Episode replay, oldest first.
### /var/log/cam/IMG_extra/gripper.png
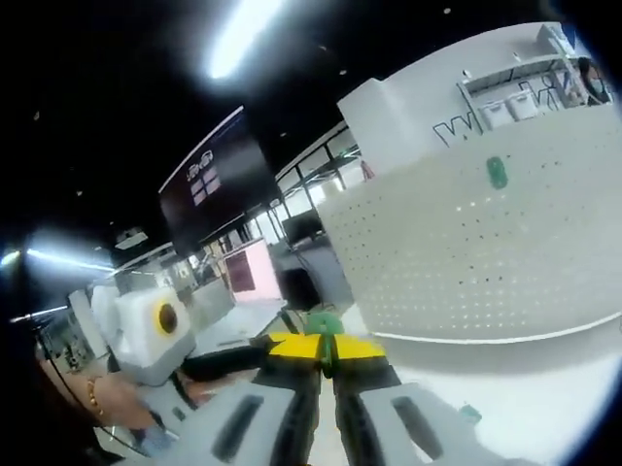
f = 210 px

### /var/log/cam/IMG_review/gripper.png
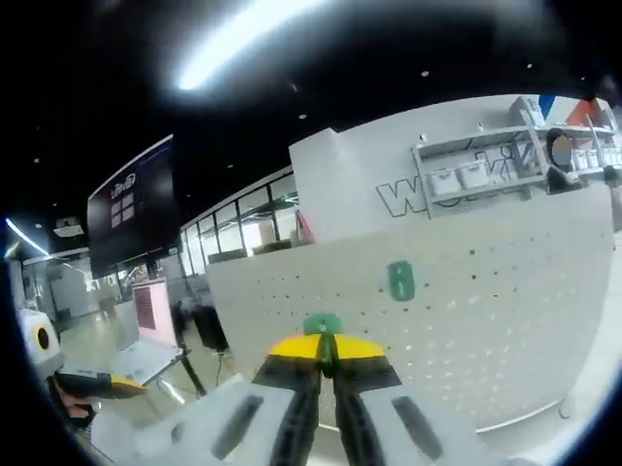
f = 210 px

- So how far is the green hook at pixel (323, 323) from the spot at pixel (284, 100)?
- I'd say 8.3 ft.
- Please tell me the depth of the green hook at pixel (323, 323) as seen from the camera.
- About 0.4 ft from the camera.
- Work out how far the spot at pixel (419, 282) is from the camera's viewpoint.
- That's 0.6 ft.
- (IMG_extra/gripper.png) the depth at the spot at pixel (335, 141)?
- 12.5 ft, roughly.
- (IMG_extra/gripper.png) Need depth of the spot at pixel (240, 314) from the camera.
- 2.4 ft or so.
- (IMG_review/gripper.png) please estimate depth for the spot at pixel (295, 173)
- Approximately 9.6 ft.
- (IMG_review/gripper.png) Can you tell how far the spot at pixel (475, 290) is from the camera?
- 0.5 ft or so.
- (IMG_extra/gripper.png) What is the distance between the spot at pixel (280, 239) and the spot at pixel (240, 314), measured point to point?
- It comes to 16.3 ft.
